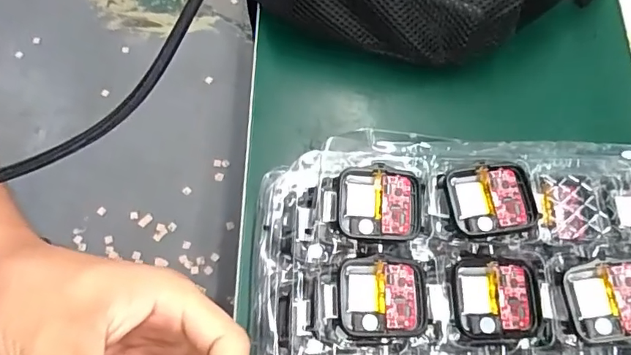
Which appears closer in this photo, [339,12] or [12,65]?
[339,12]

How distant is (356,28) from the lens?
35.3 cm

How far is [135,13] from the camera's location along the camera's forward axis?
1205 millimetres

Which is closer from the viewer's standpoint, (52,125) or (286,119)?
(286,119)

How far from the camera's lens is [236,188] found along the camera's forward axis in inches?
42.40

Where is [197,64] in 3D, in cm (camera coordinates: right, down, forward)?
(-28.4, -27.1, 118.3)

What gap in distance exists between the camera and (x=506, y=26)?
0.337m

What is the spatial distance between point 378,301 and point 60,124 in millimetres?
1092

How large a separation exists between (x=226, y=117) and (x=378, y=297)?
0.940 m

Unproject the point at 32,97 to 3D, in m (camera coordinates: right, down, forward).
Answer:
(-0.648, -0.184, 1.129)

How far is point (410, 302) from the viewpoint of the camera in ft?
0.787

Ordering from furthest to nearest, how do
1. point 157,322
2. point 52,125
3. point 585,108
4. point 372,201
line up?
point 52,125
point 585,108
point 372,201
point 157,322

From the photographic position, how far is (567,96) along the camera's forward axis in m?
0.383

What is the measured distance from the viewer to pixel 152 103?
3.848 ft

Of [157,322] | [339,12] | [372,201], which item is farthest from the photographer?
[339,12]

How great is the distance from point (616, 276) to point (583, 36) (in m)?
0.230

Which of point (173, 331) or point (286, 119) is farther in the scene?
point (286, 119)

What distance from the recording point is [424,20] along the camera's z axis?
0.336m

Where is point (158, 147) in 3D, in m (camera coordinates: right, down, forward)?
(-0.363, -0.068, 1.139)

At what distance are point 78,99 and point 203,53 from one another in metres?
0.306

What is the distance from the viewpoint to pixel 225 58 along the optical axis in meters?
1.175

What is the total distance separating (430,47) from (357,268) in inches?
7.20
